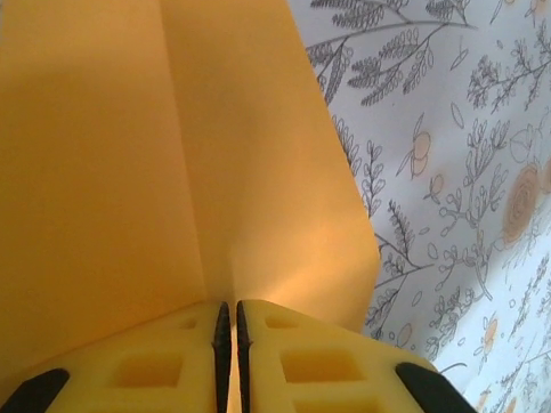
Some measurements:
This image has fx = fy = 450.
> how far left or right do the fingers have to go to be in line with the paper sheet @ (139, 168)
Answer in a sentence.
The lateral offset of the paper sheet @ (139, 168) from the gripper fingertips is 0.015 m left.
